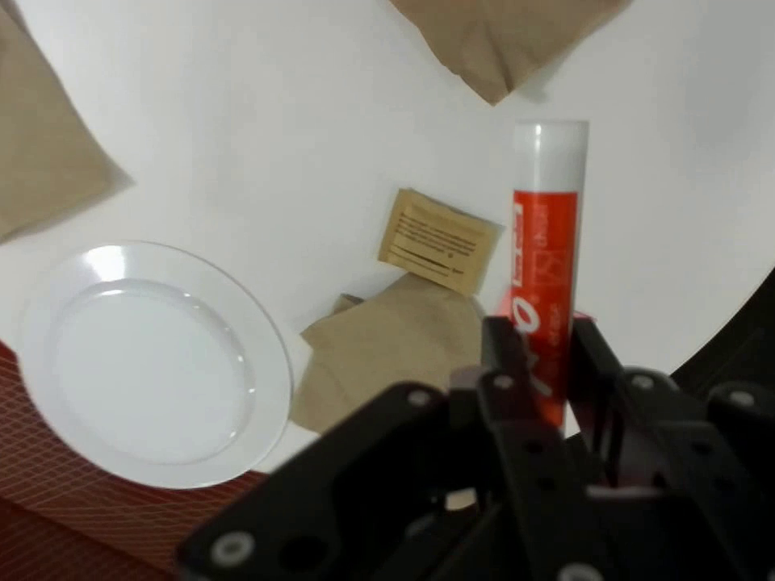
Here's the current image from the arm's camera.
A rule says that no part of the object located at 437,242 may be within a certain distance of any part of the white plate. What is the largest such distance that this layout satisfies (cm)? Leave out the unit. 8.5
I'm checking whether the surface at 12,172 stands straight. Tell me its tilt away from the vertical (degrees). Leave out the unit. 88
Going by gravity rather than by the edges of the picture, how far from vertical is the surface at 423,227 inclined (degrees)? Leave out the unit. 86
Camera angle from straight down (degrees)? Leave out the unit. 22
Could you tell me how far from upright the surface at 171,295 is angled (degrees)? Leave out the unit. 82
